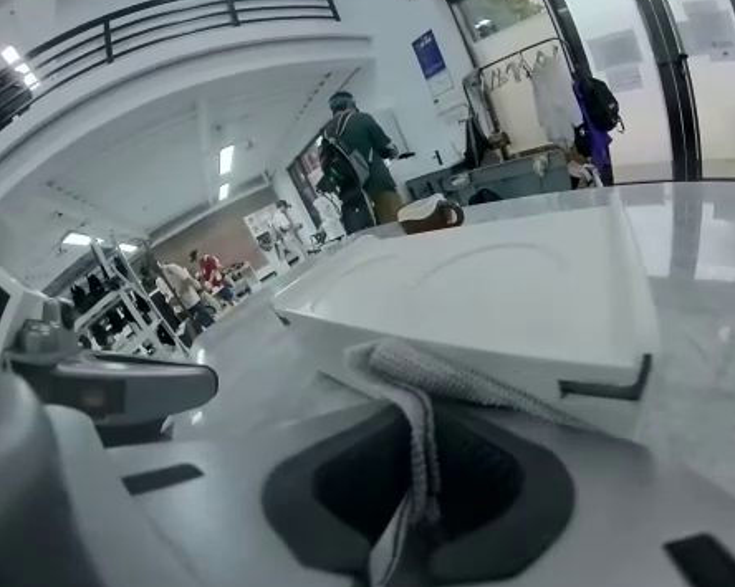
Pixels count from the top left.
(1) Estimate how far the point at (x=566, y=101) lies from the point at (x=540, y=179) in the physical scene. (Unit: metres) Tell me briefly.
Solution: Roughly 0.67 m in a straight line.
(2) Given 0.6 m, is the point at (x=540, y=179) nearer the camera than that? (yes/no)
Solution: no
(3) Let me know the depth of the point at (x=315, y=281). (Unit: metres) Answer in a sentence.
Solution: The depth is 0.23 m.
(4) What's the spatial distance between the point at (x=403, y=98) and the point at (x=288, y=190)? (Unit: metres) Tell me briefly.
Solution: About 3.97 m, straight-line.
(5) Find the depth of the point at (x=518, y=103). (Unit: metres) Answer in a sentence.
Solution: Its depth is about 1.67 m.
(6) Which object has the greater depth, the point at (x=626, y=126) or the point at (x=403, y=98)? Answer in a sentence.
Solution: My answer is the point at (x=403, y=98).
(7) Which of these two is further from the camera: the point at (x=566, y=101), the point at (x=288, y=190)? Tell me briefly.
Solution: the point at (x=288, y=190)
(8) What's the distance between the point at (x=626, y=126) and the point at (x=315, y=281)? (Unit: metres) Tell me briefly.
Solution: Somewhere around 2.66 m.
